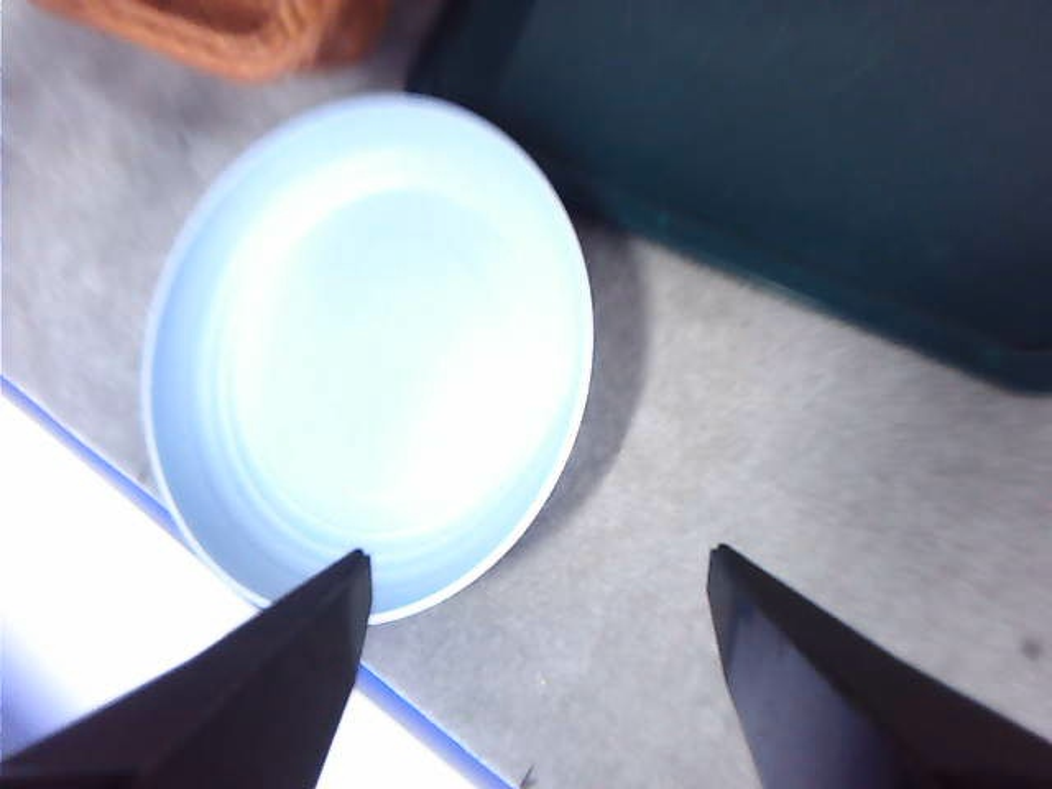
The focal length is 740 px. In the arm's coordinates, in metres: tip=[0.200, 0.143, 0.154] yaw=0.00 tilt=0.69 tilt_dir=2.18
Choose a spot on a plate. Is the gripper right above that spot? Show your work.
Plate: pixel (370, 352)
Spot straight below the gripper: (712, 550)
Error right in the image: about -0.135 m
Error up in the image: about 0.077 m
Image right, in the arm's axes = (cos(yaw), sin(yaw)) = (cos(0.00), sin(0.00)) = (1.000, 0.000)
Image up, in the arm's axes = (-sin(yaw), cos(yaw)) = (0.000, 1.000)
Move = error right * image right + error up * image up = -0.135 * (1.000, 0.000) + 0.077 * (0.000, 1.000) = (-0.135, 0.077) m
New position = tip + move = (0.200, 0.143) + (-0.135, 0.077) = (0.065, 0.220) m
Distance to move = sqrt((-0.135)^2 + 0.077^2) = 0.155 m
Lined up (within 0.02 m)? 0.155 >= 0.02, so no
